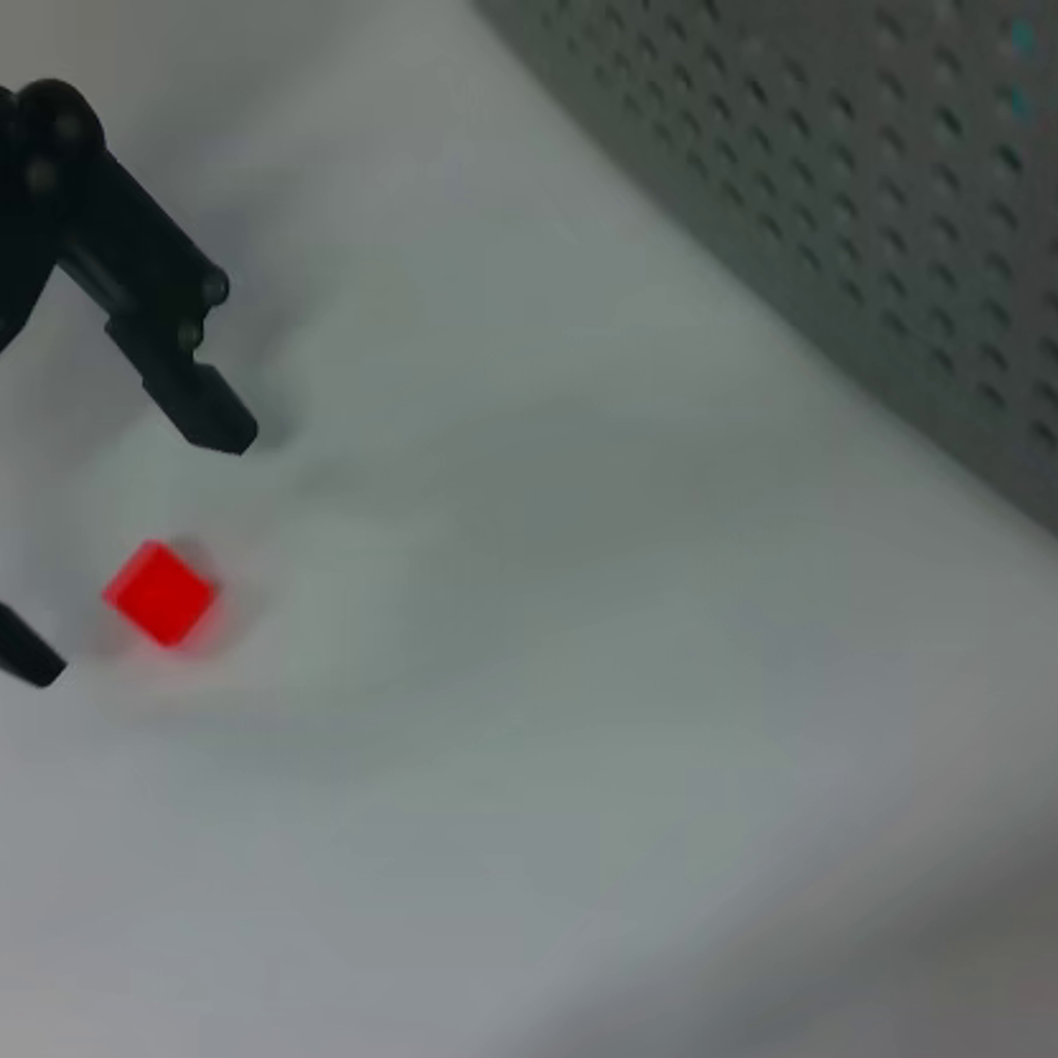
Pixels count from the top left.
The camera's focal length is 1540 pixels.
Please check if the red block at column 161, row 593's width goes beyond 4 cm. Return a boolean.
False
